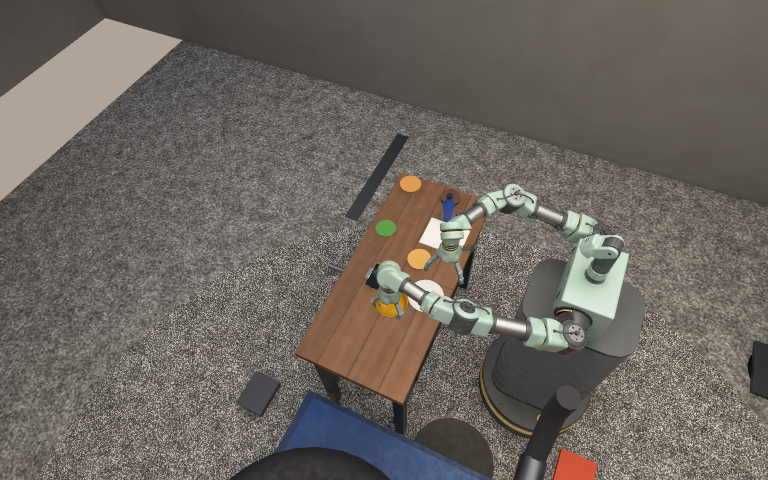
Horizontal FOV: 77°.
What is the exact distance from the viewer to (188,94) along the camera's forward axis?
166.77 inches

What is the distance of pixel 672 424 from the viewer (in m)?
2.565

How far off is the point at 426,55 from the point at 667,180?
77.26 inches

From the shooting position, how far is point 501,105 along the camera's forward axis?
3638mm

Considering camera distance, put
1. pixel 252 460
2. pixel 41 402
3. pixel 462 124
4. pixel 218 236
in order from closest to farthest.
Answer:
pixel 252 460, pixel 41 402, pixel 218 236, pixel 462 124

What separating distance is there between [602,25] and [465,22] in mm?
856

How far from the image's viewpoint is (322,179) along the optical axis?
3.623 metres

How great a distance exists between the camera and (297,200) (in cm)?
352.1

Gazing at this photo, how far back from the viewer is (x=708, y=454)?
2.478 meters

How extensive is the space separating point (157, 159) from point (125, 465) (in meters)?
2.249

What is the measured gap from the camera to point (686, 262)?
10.179 ft

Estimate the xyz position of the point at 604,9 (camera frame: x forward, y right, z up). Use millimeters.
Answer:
(2796, 1272, 1329)

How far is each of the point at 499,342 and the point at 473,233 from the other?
665mm

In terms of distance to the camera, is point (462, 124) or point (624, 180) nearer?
point (624, 180)

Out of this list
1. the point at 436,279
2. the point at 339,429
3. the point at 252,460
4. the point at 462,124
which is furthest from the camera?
the point at 462,124

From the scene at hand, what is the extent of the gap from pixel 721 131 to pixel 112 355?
4.003 m

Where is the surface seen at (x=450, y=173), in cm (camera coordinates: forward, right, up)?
(360.4, 49.4, 49.4)

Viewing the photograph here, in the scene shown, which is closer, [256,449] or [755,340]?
[256,449]

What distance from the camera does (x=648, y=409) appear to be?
2612 mm

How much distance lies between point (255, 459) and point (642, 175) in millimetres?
3174

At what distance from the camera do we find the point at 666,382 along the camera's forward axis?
2.688 metres

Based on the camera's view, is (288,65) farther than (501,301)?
Yes

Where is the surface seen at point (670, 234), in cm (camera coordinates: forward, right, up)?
(322.5, 190.6, 3.7)
